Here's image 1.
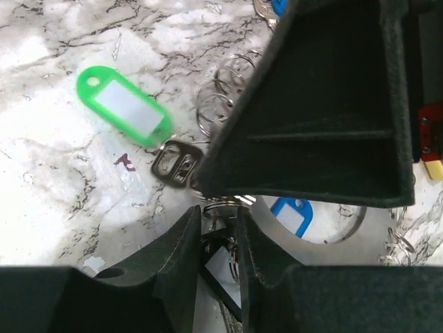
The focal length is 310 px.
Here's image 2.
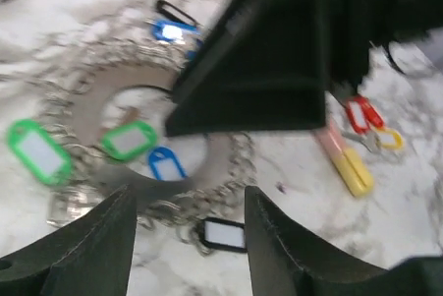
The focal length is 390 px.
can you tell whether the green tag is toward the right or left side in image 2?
left
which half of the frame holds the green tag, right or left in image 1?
left
